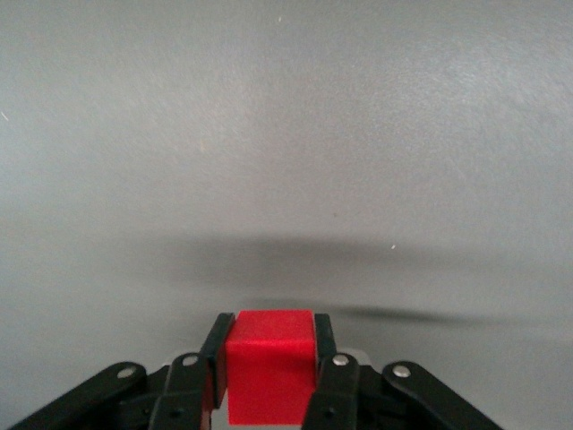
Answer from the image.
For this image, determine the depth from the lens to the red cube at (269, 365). ~132 mm
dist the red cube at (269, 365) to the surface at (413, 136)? ~141 mm
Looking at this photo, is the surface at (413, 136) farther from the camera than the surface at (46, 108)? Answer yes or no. No
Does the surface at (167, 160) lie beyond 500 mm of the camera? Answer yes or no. No
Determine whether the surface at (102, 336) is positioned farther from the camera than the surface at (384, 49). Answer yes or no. Yes
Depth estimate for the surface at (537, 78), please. ~175 mm
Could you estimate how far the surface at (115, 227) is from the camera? ~247 mm
